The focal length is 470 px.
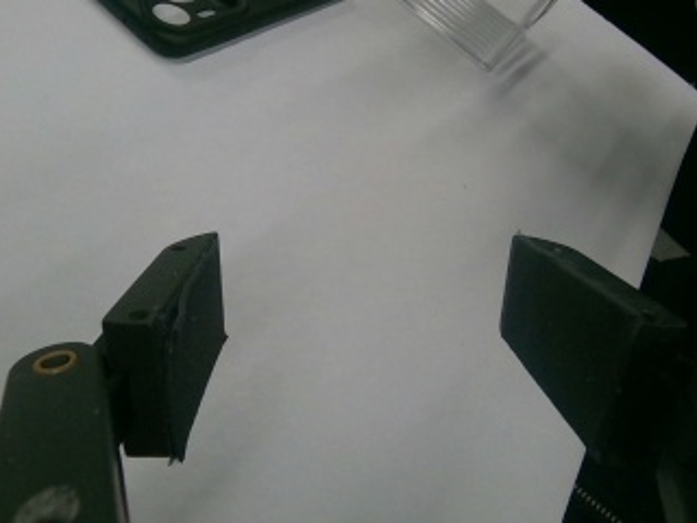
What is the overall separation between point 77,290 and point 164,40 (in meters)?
0.13

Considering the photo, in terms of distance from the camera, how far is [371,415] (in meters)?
0.18

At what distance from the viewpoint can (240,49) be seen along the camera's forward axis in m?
0.25

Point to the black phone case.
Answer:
[203, 20]

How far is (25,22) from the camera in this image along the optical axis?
20.2 cm

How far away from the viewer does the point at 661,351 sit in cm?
7.6

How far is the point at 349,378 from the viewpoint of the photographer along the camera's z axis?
18.2 centimetres

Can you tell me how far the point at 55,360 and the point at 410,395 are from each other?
0.14 metres

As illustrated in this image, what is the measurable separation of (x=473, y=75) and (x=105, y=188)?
26.1 centimetres

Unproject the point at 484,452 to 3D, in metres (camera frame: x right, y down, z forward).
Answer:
(0.053, 0.076, 0.191)

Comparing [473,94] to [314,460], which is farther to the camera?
[473,94]

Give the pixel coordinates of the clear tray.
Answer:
(486, 27)

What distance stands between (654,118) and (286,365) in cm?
40.6

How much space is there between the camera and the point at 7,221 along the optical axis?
0.516ft

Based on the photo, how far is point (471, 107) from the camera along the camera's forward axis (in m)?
0.31

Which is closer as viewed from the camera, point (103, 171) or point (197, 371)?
point (197, 371)

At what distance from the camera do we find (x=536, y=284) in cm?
10.1

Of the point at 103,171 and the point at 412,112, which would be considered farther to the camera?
the point at 412,112

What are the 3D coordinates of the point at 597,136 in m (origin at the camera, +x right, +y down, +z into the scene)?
(0.184, -0.093, 0.362)
